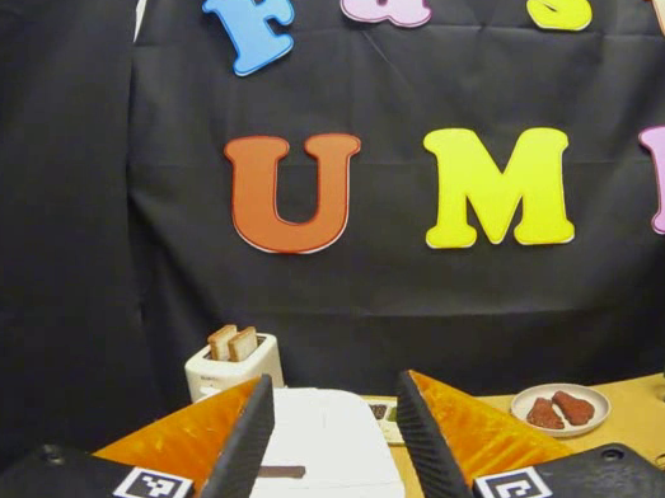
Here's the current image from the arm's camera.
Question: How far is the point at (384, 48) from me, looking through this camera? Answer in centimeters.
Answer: ~79.3 cm.

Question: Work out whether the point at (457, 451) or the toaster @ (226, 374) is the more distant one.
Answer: The toaster @ (226, 374).

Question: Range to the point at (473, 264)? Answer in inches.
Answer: ~31.2 in.

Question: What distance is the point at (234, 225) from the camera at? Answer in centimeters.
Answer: ~86.7 cm.

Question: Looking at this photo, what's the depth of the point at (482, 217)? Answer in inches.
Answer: ~30.7 in.

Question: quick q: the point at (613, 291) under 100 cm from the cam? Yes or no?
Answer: Yes.

